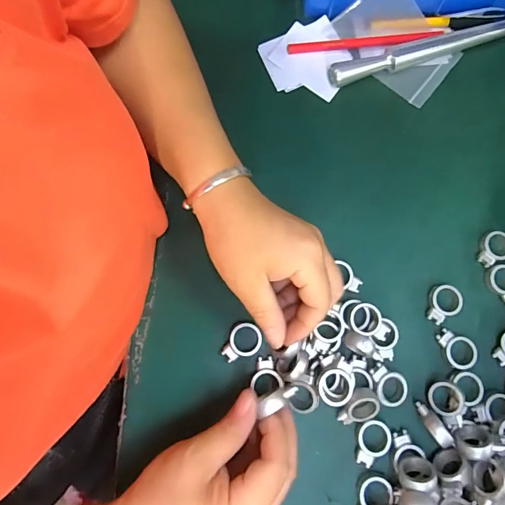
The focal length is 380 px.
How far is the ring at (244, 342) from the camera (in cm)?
30.6
